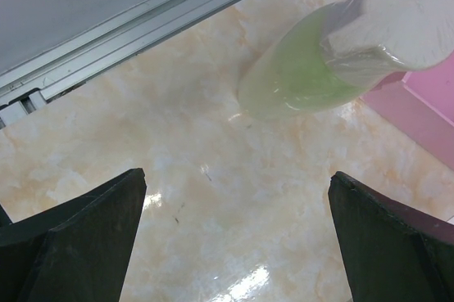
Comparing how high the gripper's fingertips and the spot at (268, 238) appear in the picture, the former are higher.
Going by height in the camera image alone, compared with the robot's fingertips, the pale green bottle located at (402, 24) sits higher.
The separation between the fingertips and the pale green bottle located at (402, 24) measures 0.10 m.
